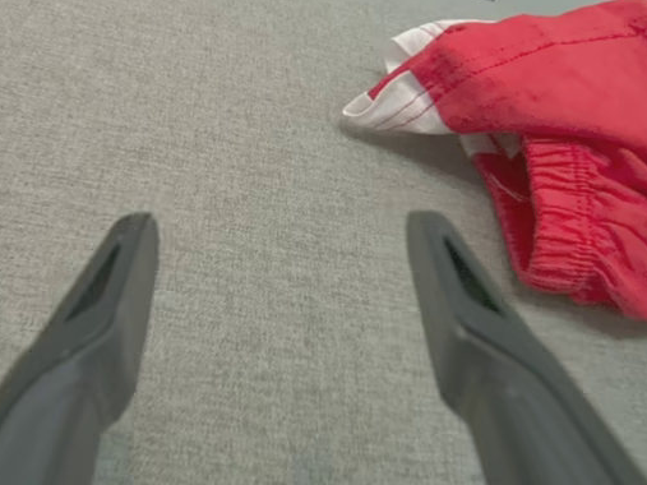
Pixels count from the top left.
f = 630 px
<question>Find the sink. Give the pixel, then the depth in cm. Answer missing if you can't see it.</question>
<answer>missing</answer>
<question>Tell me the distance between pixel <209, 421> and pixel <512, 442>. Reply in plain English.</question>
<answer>From pixel <209, 421> to pixel <512, 442> it is 9.9 centimeters.</answer>
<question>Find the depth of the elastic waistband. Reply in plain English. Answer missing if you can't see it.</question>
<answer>As far as I can tell, the elastic waistband is 19.8 centimeters from the camera.</answer>
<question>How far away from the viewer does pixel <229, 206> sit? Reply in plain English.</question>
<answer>The range from the camera to pixel <229, 206> is 19.7 centimeters.</answer>
